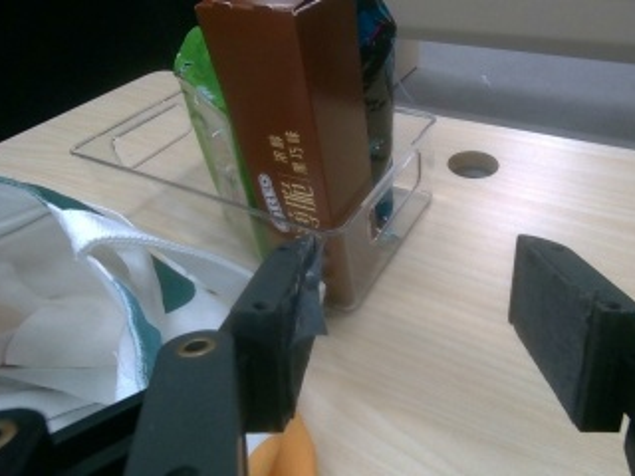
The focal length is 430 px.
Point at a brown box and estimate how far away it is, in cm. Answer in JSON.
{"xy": [282, 44], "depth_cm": 18.4}
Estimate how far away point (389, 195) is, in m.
0.322
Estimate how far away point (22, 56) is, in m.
1.100
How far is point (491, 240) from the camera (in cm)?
34.3
